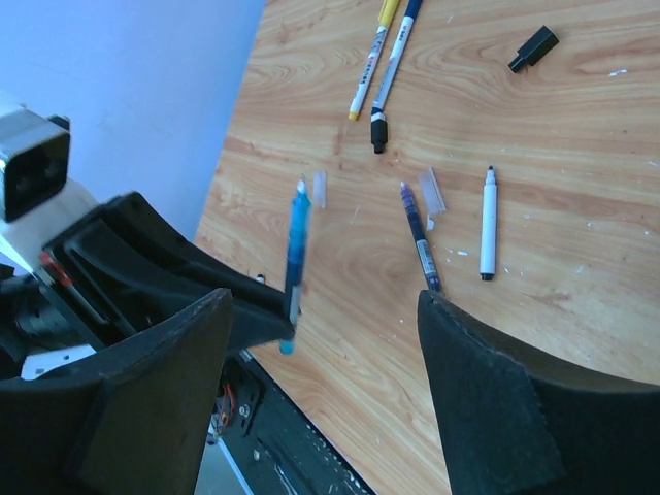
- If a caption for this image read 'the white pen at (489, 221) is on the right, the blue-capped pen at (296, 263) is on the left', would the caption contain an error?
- no
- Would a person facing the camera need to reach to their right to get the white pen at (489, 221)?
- no
